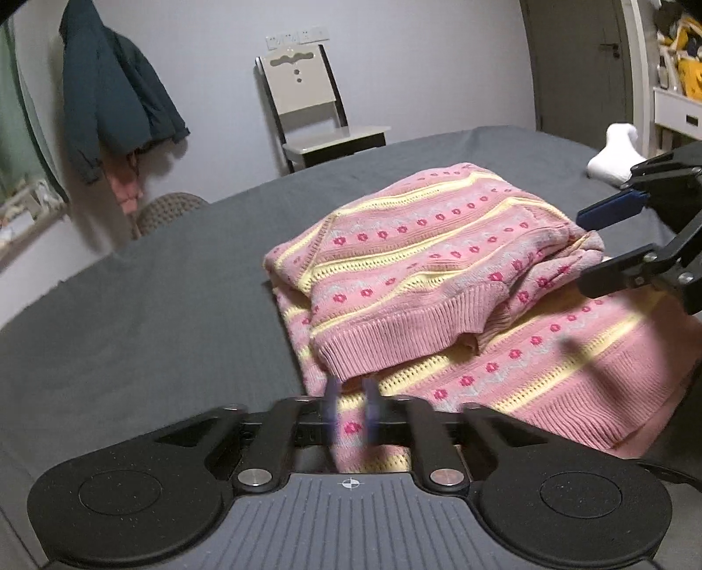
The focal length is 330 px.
Query: Estimate how far the point at (369, 77) lies from the point at (143, 277) in the physical scene. Measure in meters. Leave out the unit.
Result: 1.74
Query: The grey bed at (154, 307) from the chair at (307, 97), distance? Measure in meters. Leave out the unit.
Result: 1.53
Query: How long would a straight line from the point at (129, 259) to the point at (153, 173) be? Measure in meters. Leave out the unit.
Result: 1.23
Query: Need depth of the chair at (307, 97) from the camera. Measure in meters. Leave out the unit.
Result: 1.44
Query: Which is nearest the camera out of the grey bed at (154, 307) and the point at (369, 77)?
Result: grey bed at (154, 307)
Query: Which of the point at (153, 173) or the point at (394, 384) is the shorter distance from the camera?
Result: point at (394, 384)
Query: Work out how far the point at (234, 148) is from the point at (394, 384). Measure in meters. Leave out the unit.
Result: 1.70
Query: Along the viewing direction, how far away is the point at (143, 277)? Measure in meters. Leave out the unit.
Result: 0.41
